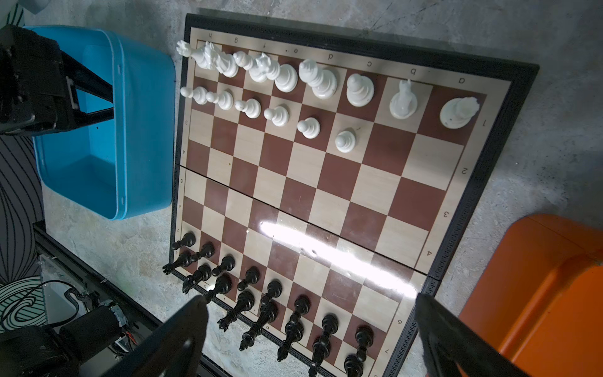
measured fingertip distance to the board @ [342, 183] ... 10.3 cm.
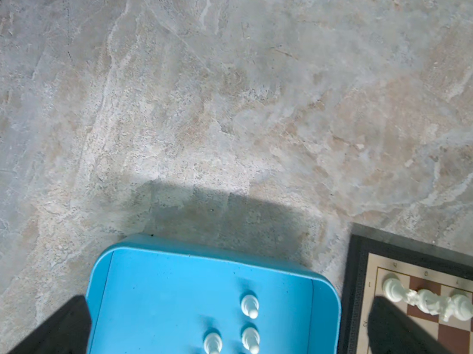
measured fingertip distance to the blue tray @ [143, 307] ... 19.1 cm.
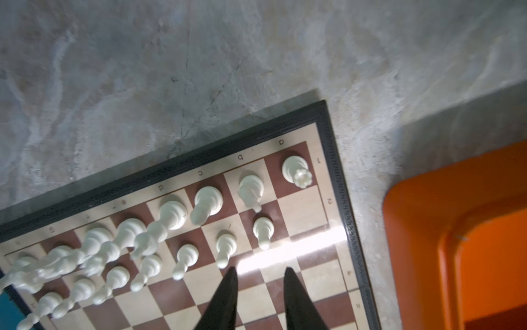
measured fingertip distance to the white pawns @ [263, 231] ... 4.2 cm.
